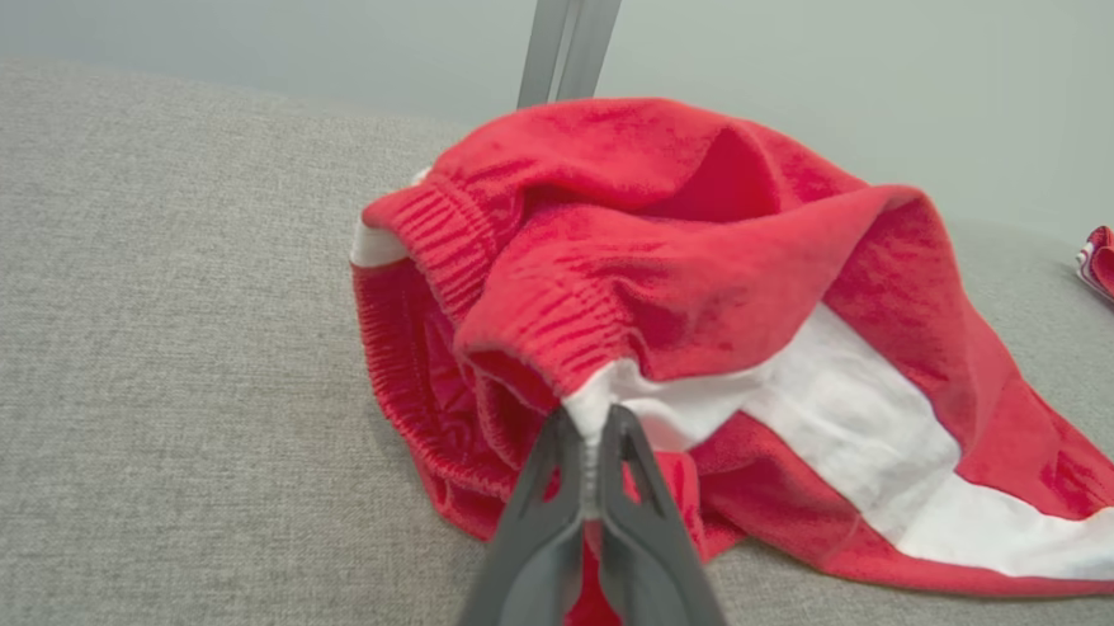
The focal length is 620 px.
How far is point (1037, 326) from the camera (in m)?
0.362
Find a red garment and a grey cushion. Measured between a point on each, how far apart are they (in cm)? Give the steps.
Red garment: pixel (631, 257), depth ≈ 11.1 cm
Grey cushion: pixel (118, 568), depth ≈ 13.9 cm
Gap in the image plane ≈ 13.2 cm
Depth gap = 13.9 - 11.1 = 2.8 cm
Straight-line distance = √(gap in the image plane² + depth gap²) = √(13.2² + 2.8²) = 13.5 cm
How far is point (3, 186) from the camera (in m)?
0.216
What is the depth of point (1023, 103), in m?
0.768
